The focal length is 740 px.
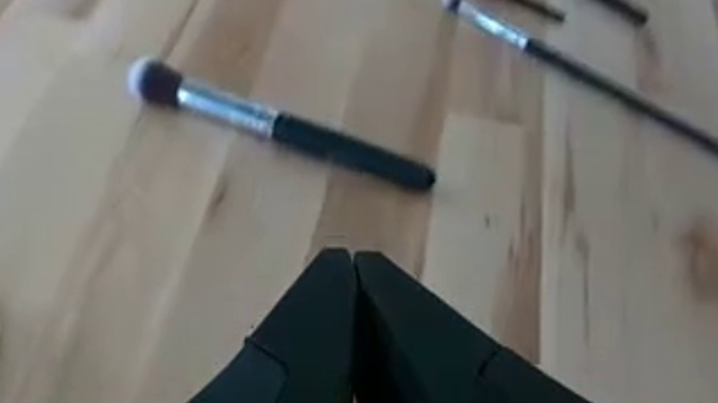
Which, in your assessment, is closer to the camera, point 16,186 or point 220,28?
point 16,186

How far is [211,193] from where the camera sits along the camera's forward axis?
295 millimetres

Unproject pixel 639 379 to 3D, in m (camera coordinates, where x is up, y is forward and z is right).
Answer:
(-0.061, 0.266, 0.096)

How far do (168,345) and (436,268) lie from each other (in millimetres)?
103

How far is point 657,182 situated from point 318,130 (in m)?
0.146

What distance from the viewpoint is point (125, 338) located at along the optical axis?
25.3 cm

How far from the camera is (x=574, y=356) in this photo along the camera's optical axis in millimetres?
269

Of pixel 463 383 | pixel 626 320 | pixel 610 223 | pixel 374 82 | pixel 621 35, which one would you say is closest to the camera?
pixel 463 383

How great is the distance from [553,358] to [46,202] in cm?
20.1

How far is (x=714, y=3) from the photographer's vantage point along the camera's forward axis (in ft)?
1.335

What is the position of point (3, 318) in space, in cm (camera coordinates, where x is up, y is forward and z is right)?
(-4.2, 25.3, -12.7)

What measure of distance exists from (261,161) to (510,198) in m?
0.105

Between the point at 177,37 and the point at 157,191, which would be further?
the point at 177,37

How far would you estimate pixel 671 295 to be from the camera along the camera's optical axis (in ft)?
0.948

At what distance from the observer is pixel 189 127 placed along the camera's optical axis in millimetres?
315

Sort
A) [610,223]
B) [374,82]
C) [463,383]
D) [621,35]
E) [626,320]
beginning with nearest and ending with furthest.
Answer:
[463,383]
[626,320]
[610,223]
[374,82]
[621,35]

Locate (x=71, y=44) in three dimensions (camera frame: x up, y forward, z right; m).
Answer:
(0.076, 0.340, -0.139)

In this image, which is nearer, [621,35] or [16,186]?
[16,186]

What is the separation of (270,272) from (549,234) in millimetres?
112

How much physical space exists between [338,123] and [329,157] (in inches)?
0.83

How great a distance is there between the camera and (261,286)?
0.272m

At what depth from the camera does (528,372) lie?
72mm

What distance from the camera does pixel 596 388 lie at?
26.3 cm
